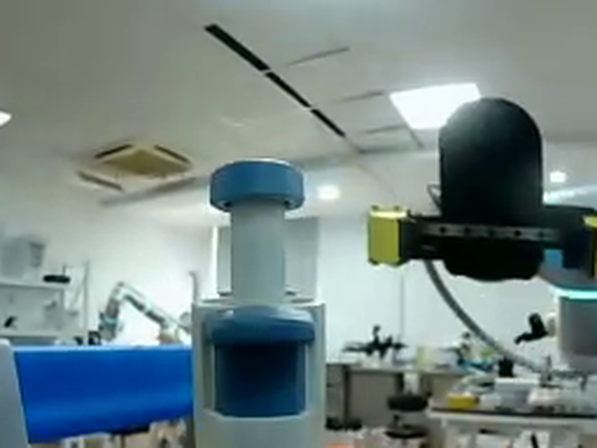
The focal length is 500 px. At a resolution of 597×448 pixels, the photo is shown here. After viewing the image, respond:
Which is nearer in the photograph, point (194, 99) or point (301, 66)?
point (301, 66)

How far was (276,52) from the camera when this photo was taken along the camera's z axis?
2816 millimetres

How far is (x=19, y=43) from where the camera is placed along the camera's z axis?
2.430 meters

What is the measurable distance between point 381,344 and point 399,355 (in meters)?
0.264

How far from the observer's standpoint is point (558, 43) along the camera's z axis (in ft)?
7.988

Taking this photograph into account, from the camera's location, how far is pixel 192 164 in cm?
468.1

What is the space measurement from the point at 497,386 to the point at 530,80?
1.993 meters

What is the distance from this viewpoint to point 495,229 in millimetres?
271

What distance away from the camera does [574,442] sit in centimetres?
156.8

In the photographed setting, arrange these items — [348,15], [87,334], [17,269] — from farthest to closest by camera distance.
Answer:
[87,334], [17,269], [348,15]

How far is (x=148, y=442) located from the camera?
3.631 m

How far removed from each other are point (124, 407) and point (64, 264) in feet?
17.094

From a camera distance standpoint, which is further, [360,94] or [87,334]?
[87,334]

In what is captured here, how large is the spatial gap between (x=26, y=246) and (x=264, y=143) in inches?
99.92

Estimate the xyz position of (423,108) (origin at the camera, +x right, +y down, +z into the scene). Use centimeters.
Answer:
(88.1, -83.8, 338.8)

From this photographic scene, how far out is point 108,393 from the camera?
34.6cm

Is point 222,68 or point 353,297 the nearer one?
point 222,68

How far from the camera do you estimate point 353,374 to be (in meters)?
4.249

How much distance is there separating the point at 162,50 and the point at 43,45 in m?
0.709

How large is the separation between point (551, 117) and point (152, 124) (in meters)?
3.045

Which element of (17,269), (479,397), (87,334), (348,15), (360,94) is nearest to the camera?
(479,397)

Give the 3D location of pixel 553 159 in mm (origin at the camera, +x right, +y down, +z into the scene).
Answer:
(2172, -629, 3836)

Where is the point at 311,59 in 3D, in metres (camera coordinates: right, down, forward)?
(0.090, -1.001, 2.892)
